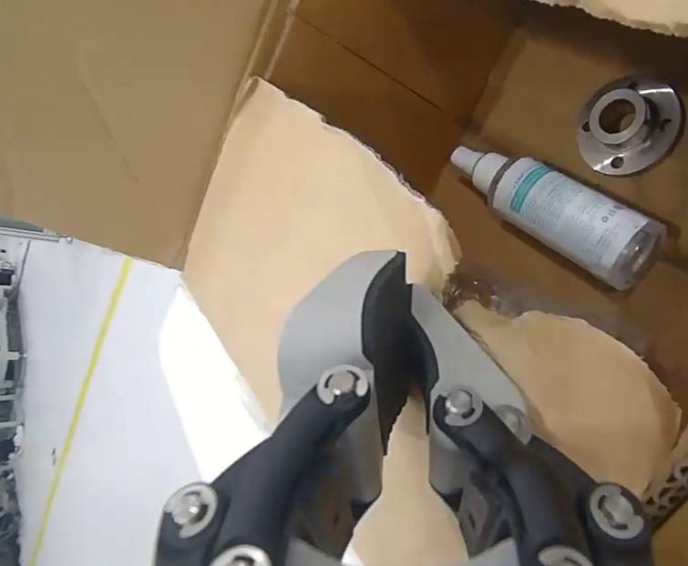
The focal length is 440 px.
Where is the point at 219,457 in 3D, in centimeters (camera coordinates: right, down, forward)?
(-14.9, 20.9, 54.0)

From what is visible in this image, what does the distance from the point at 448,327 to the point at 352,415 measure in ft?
0.12

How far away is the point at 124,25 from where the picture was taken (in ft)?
0.69

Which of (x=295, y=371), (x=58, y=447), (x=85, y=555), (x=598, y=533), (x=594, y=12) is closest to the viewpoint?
(x=598, y=533)

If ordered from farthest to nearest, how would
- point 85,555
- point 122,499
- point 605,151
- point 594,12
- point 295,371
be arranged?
point 85,555
point 122,499
point 605,151
point 594,12
point 295,371

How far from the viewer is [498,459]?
0.07m

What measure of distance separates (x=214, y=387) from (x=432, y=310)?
493 mm

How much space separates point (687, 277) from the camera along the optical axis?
20.3 cm

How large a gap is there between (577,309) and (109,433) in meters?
2.87

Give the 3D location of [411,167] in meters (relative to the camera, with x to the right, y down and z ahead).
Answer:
(0.047, -0.081, 0.304)

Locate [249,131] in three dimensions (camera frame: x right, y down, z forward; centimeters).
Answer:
(-4.6, -7.4, 22.2)

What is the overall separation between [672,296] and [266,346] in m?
0.21

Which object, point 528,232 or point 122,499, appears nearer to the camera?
point 528,232

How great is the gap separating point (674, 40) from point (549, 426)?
239mm

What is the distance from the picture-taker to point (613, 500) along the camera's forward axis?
0.07 metres

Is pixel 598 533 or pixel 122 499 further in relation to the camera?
pixel 122 499

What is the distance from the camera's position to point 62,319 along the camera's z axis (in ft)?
11.21

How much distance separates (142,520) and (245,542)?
2.61 metres

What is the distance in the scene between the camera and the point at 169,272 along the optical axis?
2152 millimetres

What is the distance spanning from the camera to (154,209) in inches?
9.95

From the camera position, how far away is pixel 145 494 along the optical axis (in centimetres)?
218.9

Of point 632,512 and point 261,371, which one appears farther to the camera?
point 261,371

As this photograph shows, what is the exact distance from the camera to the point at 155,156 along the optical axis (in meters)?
0.24
